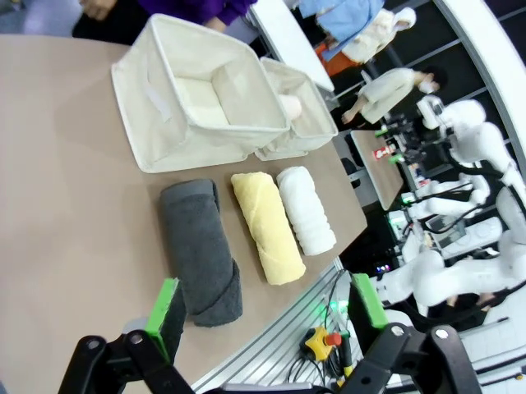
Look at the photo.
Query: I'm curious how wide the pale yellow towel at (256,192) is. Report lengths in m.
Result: 0.071 meters
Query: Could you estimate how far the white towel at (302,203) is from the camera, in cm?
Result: 66.3 centimeters
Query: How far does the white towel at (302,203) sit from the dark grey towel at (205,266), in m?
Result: 0.334 meters
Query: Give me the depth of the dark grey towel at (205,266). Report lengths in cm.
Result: 38.4 centimeters
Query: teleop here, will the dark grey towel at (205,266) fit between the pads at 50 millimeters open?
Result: Nope
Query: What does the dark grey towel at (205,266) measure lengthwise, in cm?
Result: 19.9 centimeters
